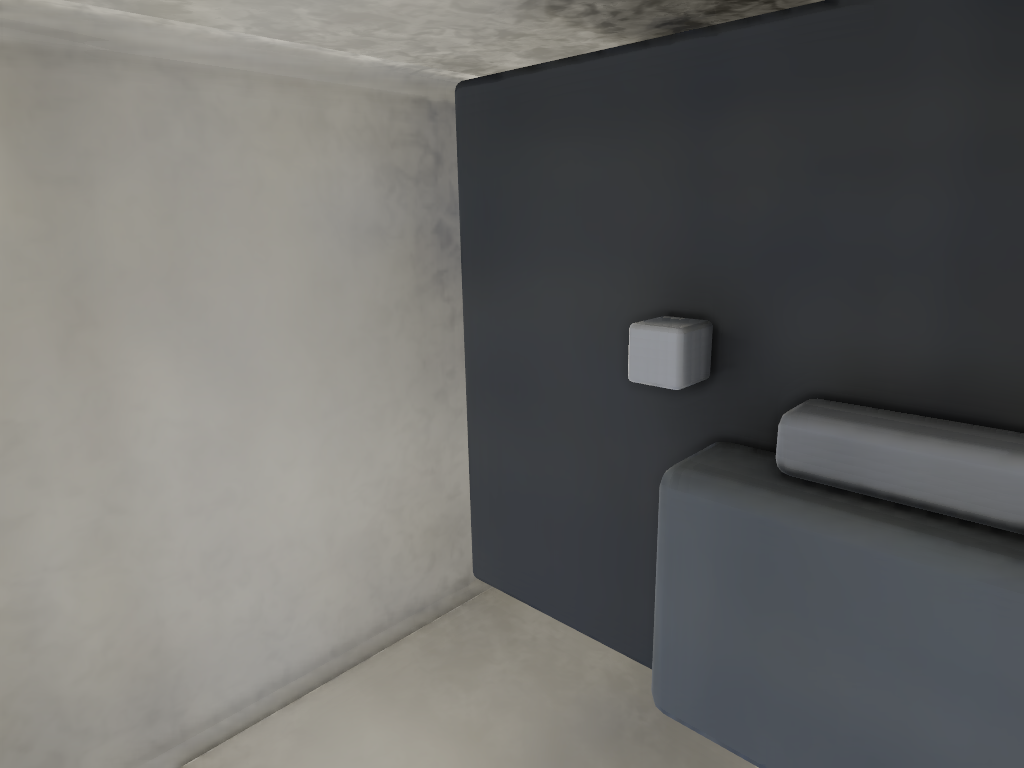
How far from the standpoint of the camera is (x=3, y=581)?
591 mm

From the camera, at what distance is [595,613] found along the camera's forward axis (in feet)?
1.82

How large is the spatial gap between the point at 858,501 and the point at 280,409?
0.61 m

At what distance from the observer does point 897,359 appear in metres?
0.36

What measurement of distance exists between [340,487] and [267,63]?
0.49 metres

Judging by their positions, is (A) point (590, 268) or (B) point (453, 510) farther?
(B) point (453, 510)

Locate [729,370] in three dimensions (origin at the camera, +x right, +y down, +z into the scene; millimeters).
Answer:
(142, -9, 429)

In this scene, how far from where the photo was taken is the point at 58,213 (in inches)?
22.72

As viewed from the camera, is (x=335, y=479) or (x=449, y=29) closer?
(x=449, y=29)

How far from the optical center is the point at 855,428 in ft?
1.14

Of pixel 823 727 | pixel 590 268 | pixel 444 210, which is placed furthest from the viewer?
pixel 444 210

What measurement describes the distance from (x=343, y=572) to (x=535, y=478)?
0.41 meters

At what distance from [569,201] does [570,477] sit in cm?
22.1

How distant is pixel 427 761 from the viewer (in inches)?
28.16

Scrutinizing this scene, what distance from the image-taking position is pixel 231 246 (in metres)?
0.69

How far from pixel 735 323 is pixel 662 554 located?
0.15 m

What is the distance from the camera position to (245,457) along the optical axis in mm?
739

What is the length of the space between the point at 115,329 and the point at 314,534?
33.7cm

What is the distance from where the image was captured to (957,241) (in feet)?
1.08

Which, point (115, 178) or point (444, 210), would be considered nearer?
point (115, 178)

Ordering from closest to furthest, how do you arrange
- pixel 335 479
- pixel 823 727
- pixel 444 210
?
1. pixel 823 727
2. pixel 335 479
3. pixel 444 210

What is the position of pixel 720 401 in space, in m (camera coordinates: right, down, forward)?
(0.139, 0.012, 0.438)

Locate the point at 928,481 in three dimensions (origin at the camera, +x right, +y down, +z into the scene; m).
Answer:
(0.206, 0.048, 0.325)
